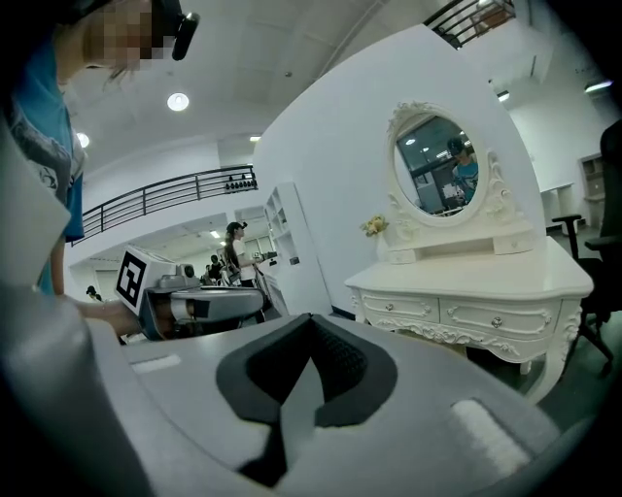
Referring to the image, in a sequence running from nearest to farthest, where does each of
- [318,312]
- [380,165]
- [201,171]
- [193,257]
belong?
[380,165]
[318,312]
[201,171]
[193,257]

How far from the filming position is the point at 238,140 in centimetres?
372.9

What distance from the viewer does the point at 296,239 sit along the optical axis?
5.965ft

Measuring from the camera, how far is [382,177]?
2.714ft

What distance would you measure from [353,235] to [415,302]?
2.645ft

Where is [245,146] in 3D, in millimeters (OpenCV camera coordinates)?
(-2105, -3122, 3873)

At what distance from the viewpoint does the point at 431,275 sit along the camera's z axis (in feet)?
1.598

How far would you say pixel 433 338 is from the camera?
40.5 centimetres

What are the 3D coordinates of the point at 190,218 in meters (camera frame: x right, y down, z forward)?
(-2.872, -0.618, 2.839)

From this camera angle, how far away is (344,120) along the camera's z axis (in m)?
0.893

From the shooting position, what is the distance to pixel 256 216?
4050mm

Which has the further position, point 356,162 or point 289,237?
point 289,237

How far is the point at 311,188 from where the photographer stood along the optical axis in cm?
154.8

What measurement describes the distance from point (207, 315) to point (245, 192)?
400.1 centimetres

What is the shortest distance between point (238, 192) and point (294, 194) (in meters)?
2.376

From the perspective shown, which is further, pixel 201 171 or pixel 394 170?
pixel 201 171

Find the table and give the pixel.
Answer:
(476, 292)

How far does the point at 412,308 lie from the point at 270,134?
9.340 ft
